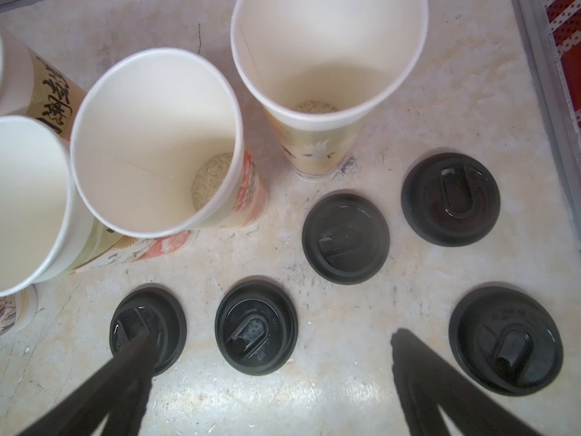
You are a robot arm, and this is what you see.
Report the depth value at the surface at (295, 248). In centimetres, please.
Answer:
27.5
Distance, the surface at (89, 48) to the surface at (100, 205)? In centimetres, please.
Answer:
35.2
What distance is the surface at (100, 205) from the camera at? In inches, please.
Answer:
4.5
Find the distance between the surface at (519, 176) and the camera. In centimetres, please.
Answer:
27.2
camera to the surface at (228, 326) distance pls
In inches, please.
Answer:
9.9
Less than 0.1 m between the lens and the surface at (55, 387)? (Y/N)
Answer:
N.
